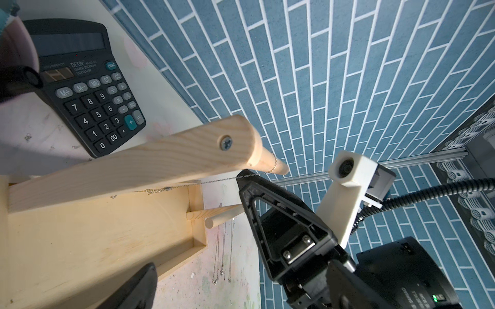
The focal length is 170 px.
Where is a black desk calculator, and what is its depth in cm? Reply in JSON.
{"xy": [86, 91], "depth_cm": 22.9}
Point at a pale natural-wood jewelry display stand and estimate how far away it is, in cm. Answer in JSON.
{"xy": [78, 238], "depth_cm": 21.0}
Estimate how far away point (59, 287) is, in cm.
18.8
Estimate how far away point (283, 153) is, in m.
0.773
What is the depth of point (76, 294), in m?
0.201
